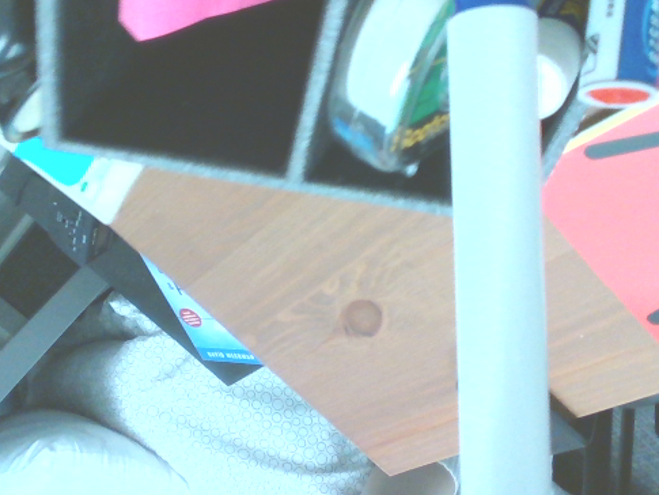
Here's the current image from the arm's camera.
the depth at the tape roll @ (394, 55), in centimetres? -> It's roughly 20.1 cm from the lens.
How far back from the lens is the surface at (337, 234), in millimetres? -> Depth: 383 mm.
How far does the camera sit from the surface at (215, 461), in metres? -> The camera is 1.047 m from the surface at (215, 461).
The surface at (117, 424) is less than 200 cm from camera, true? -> Yes
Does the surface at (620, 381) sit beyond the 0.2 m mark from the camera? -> Yes
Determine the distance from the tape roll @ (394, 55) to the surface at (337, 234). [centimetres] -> Just about 18.7 cm.
